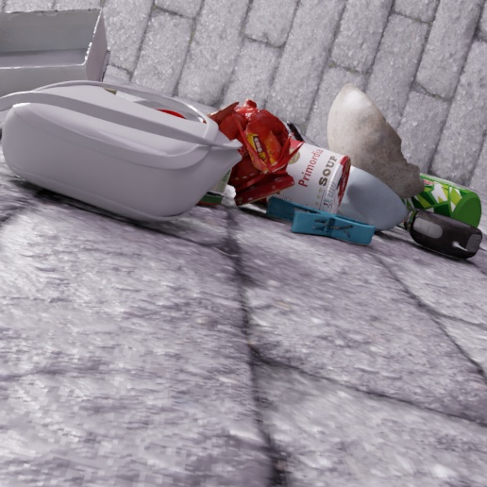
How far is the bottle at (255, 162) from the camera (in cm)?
95.0
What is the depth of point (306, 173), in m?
0.99
